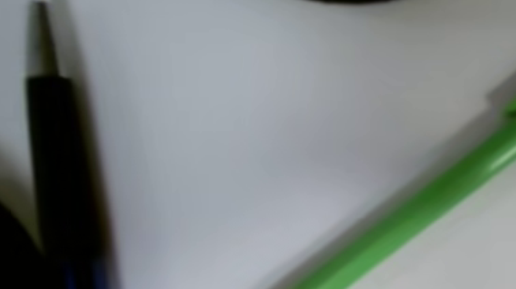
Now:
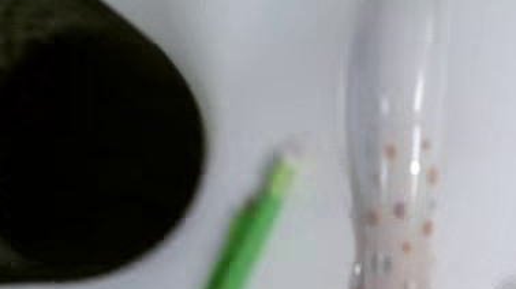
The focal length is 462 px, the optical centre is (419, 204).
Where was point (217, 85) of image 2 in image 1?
out of view
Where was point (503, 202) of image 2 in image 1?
out of view
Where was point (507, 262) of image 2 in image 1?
out of view
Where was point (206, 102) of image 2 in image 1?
out of view
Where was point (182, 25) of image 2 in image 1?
out of view
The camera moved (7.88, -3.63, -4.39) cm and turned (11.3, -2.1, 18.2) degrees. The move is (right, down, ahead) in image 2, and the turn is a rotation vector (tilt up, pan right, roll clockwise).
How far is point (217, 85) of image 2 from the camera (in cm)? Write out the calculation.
In image 1: out of view, so can't triangulate
Estimated depth ≈ 15.4 cm
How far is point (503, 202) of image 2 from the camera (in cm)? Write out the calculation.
In image 1: out of view, so can't triangulate
Estimated depth ≈ 15.0 cm
